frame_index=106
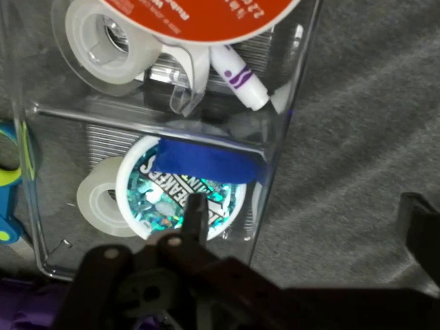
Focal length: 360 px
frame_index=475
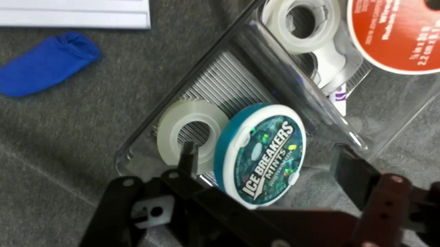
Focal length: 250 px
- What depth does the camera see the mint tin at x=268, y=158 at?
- ~185 mm
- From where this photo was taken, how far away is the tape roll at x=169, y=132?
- ~185 mm
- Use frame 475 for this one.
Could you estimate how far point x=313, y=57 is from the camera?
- ~205 mm
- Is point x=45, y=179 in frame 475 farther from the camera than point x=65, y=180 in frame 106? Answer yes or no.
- no
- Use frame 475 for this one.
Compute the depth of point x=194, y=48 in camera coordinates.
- ~188 mm
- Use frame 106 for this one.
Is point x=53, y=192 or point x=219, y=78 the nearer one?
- point x=219, y=78
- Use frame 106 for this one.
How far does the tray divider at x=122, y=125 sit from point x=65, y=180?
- ~81 mm
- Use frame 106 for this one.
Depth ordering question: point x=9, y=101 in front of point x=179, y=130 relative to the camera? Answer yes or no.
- no
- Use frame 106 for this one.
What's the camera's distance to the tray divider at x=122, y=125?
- ~196 mm
